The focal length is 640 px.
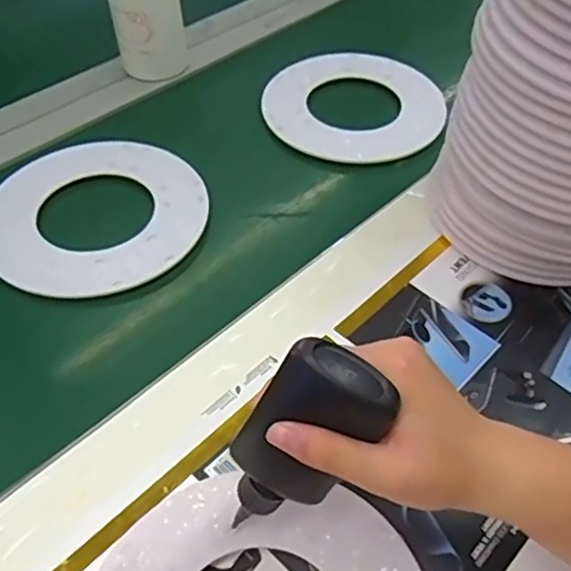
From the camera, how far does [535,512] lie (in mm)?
328

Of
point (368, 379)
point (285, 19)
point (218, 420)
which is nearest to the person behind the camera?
point (368, 379)

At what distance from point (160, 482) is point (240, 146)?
13.94 inches

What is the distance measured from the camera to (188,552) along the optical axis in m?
0.375

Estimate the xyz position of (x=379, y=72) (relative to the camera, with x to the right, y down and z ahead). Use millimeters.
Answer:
(108, -245, 735)

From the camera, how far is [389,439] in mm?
291

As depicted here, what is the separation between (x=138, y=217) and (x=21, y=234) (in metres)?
0.097

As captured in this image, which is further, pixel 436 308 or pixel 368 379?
pixel 436 308

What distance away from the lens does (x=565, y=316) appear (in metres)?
0.502

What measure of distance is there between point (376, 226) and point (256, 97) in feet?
0.751

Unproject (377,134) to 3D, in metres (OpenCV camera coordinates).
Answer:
(0.093, -0.152, 0.642)

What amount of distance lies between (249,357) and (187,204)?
0.584 ft

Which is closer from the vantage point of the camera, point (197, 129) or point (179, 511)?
point (179, 511)

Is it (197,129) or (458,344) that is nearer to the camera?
(458,344)

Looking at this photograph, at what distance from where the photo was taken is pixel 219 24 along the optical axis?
817mm

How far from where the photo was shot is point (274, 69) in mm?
730

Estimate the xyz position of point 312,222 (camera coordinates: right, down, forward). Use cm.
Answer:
(2.5, -5.8, 59.3)

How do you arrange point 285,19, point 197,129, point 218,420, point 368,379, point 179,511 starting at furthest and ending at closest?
point 285,19 → point 197,129 → point 218,420 → point 179,511 → point 368,379

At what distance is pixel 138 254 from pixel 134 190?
8.5 centimetres

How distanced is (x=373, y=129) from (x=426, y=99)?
9.6 centimetres

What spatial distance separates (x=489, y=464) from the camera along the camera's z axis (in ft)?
1.013

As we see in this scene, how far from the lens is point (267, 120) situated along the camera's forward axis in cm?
67.6

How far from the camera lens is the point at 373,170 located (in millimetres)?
631
